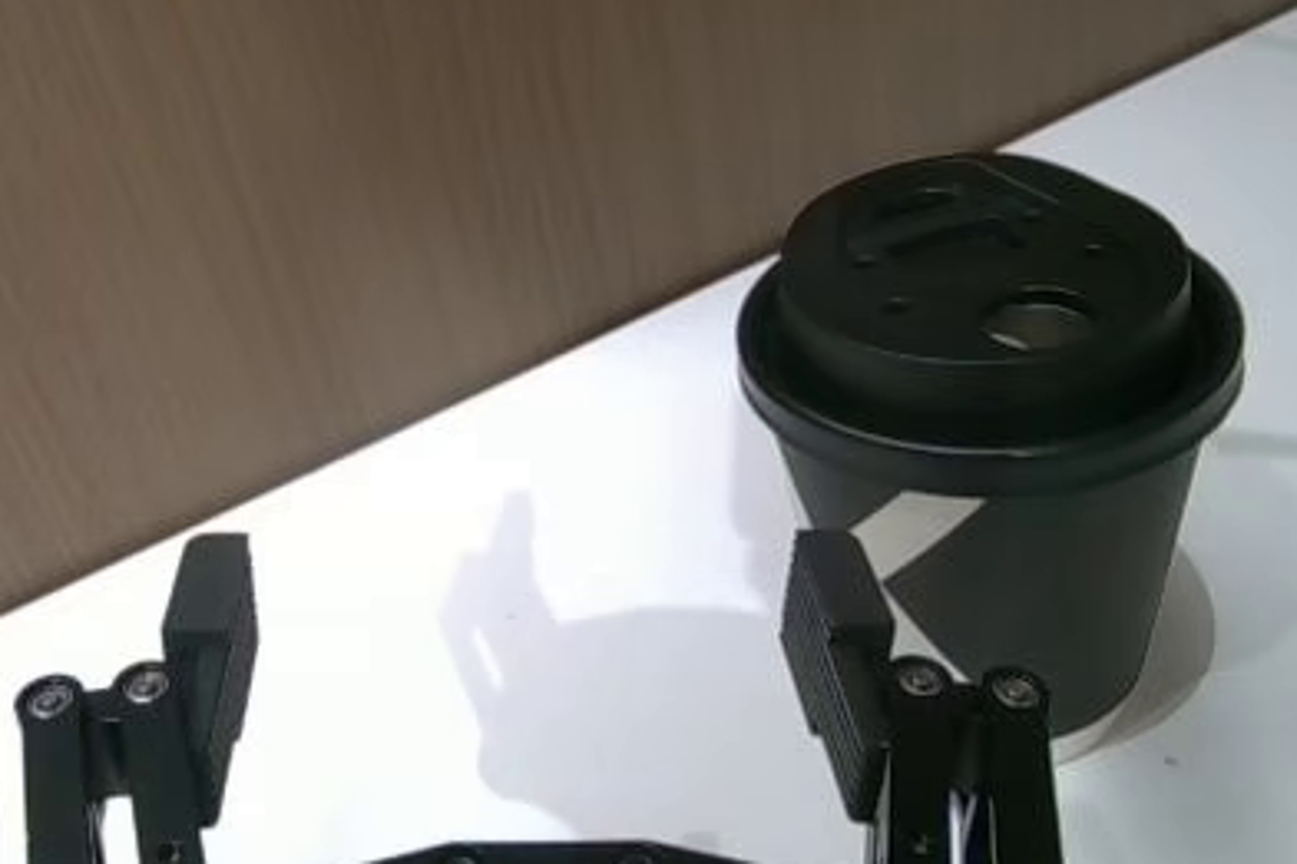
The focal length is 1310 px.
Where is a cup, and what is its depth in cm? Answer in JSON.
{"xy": [987, 349], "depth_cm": 20.3}
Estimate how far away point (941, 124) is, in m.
0.488
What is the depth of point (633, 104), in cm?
42.0
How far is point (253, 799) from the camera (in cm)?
30.4
